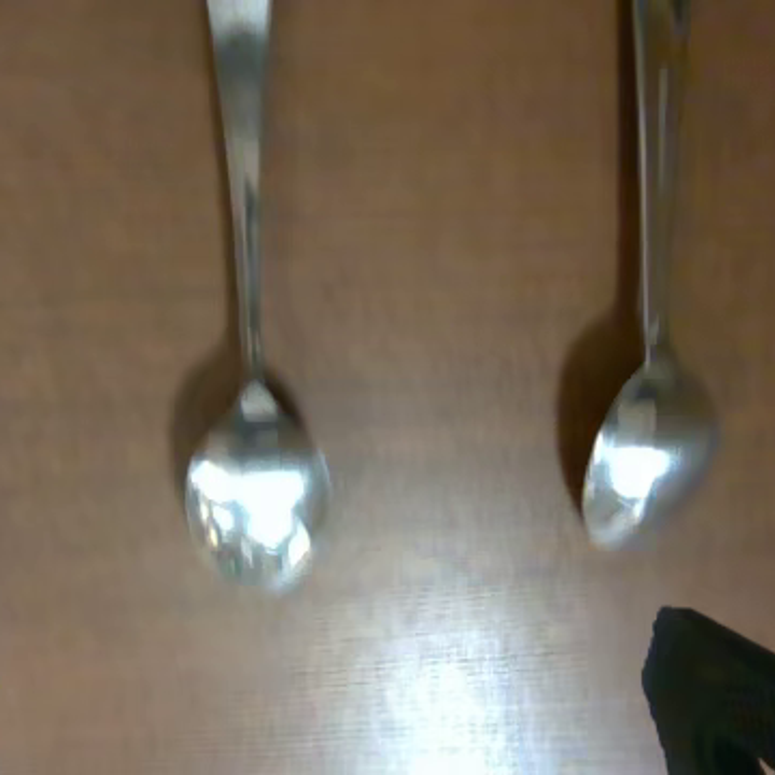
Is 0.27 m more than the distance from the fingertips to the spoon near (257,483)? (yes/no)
Yes
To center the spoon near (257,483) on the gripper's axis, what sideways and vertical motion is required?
Left by 0.015 m, down by 0.039 m
